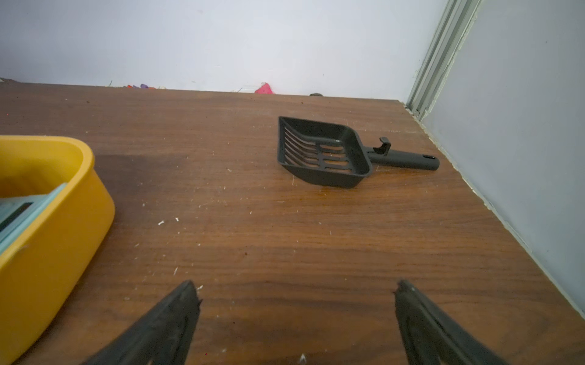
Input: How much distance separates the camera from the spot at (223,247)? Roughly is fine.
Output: Maybe 19 centimeters.
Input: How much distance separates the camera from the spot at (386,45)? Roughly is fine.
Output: Maybe 41 centimeters.
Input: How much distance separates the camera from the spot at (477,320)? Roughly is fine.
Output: Maybe 16 centimeters.
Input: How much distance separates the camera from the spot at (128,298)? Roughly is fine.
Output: Maybe 16 centimeters.
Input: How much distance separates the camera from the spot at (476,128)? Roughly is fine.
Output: Maybe 35 centimeters.
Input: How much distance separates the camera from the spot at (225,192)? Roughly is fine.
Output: Maybe 23 centimeters.
